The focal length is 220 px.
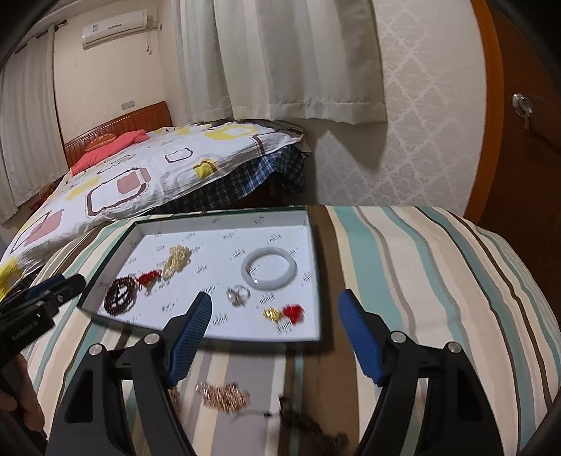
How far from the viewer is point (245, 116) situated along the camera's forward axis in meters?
0.98

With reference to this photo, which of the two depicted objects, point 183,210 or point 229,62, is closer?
point 183,210

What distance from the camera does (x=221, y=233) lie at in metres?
0.35

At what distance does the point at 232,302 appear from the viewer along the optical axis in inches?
9.62

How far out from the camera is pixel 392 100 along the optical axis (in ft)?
1.67

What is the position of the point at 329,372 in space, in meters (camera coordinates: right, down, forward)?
(0.052, 0.123, 0.168)

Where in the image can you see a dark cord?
(309, 424)

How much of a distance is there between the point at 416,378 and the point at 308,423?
138mm

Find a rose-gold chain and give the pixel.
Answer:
(224, 396)

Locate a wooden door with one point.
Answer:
(526, 140)

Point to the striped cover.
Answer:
(421,267)

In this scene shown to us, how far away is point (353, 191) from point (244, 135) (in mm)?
518

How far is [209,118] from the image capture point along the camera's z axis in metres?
1.16

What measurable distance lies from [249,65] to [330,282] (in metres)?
0.98

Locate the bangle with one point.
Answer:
(269, 273)

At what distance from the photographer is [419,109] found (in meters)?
0.46

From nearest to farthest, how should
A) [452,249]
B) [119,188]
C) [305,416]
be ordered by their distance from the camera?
[305,416] < [452,249] < [119,188]

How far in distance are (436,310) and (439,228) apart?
0.20 m

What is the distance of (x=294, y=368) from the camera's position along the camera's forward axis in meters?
0.18

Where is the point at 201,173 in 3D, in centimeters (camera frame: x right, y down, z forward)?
(-24.7, -23.3, 69.0)

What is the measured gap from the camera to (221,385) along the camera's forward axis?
0.17 metres

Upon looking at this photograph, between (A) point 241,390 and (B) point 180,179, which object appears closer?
(A) point 241,390
